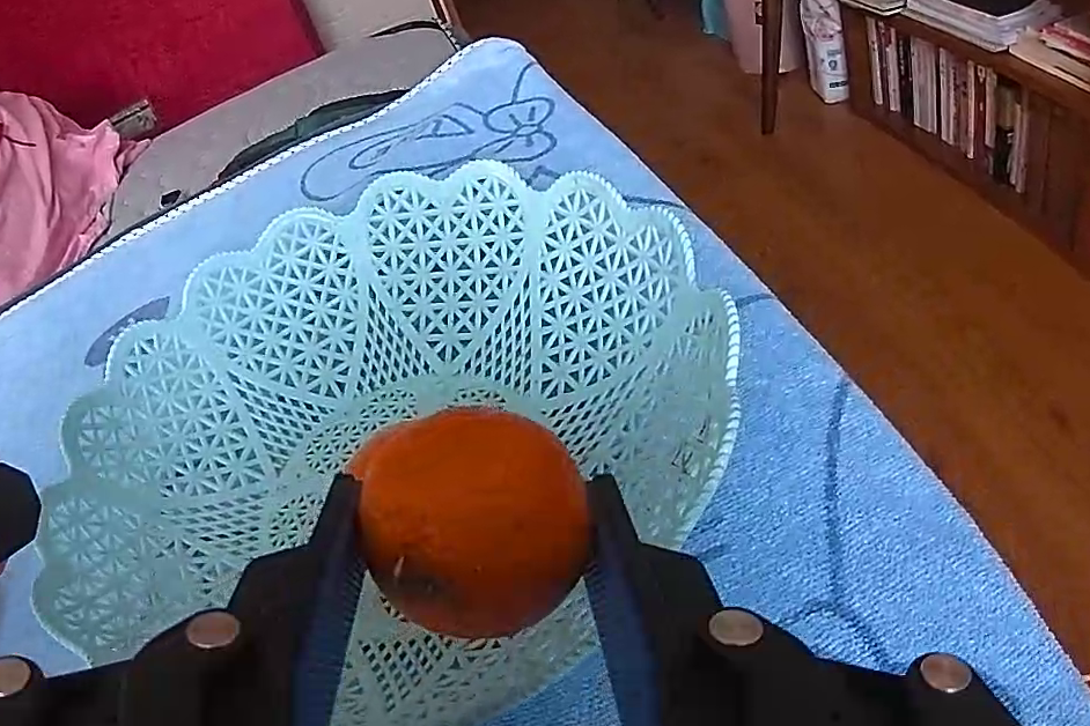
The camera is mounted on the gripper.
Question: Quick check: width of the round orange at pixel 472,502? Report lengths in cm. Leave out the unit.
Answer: 3.4

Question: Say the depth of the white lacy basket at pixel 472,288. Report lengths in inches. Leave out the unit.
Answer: 10.5

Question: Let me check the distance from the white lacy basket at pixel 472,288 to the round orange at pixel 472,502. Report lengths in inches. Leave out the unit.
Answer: 6.8

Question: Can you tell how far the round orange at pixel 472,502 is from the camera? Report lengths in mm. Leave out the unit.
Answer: 97

